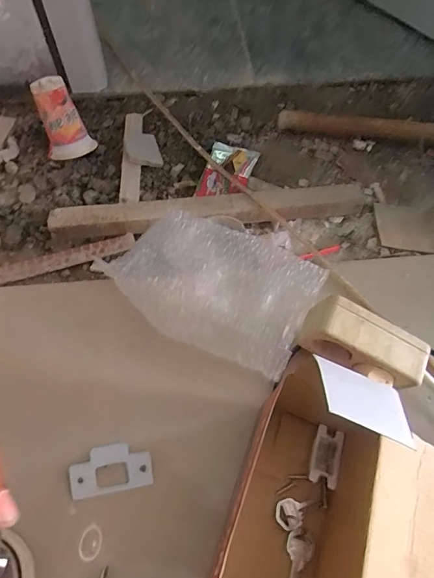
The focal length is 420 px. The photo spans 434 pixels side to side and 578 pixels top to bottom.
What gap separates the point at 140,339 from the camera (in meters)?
0.437

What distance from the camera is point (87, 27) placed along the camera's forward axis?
614mm

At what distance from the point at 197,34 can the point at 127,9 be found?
0.770 feet

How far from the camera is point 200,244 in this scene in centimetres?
43.8

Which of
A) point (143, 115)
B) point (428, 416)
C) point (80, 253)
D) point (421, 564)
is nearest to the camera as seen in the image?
point (421, 564)

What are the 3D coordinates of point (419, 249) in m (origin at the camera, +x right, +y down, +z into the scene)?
(0.244, -0.047, 0.505)

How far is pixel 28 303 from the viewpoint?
47.3 cm

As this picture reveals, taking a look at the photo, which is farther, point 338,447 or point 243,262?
point 243,262

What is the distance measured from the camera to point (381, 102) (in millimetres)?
695

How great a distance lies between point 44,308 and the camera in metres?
0.470

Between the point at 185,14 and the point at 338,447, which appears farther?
the point at 185,14

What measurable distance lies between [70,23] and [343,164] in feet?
1.417

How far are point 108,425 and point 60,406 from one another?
5.5 cm

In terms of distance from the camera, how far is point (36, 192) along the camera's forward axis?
56.7 centimetres

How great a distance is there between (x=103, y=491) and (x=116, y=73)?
64.3 cm

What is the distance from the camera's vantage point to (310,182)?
58.5cm

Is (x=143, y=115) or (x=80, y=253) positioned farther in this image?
(x=143, y=115)

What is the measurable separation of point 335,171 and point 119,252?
1.065 ft

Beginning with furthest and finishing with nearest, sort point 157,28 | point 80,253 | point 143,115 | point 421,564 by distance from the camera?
point 157,28 > point 143,115 > point 80,253 > point 421,564

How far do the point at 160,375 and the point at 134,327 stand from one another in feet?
0.194

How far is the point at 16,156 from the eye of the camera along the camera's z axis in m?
0.602

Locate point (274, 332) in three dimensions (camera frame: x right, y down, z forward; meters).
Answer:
(0.051, 0.038, 0.368)

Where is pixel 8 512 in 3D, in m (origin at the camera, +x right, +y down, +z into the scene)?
(-0.112, 0.120, 0.225)
